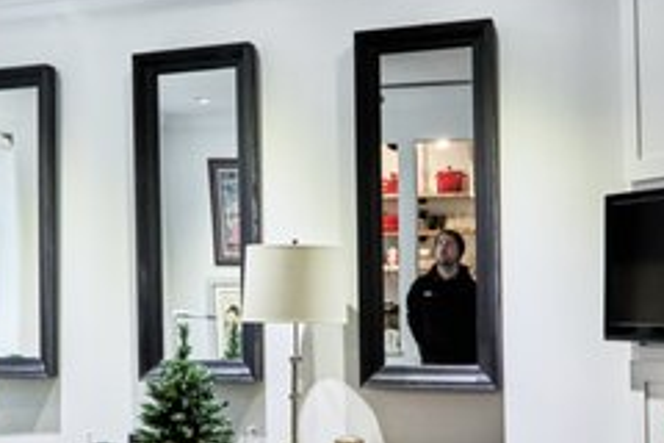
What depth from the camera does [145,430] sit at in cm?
361

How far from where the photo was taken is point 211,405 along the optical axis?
366 cm

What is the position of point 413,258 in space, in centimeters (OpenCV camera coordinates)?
(30, 14, 384)

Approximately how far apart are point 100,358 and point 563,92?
7.01 ft

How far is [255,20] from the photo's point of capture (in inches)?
161

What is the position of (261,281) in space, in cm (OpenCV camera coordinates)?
(-25, 21, 352)

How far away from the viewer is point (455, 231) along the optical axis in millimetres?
3832

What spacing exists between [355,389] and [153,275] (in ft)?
3.14

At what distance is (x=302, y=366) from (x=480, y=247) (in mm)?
822

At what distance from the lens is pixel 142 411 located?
3671 mm

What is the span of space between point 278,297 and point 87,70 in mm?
1500

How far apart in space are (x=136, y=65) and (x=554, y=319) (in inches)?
77.4

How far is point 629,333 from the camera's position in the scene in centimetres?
341

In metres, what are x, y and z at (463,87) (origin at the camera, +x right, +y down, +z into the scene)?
(0.48, -0.50, 3.86)

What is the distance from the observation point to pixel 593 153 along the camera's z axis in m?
3.73

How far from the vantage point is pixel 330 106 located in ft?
13.1

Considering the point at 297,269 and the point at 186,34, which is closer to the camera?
the point at 297,269

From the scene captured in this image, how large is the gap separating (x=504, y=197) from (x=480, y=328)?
1.61ft

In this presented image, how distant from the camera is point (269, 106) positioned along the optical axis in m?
4.06

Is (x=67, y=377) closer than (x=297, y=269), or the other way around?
(x=297, y=269)
